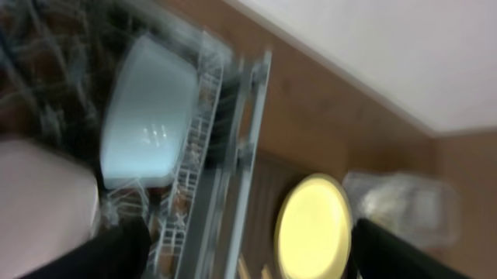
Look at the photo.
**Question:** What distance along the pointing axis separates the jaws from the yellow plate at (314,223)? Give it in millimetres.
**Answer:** 260 mm

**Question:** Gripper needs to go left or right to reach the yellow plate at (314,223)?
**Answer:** right

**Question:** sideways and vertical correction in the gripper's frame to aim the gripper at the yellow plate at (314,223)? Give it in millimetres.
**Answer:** right 112 mm, down 253 mm

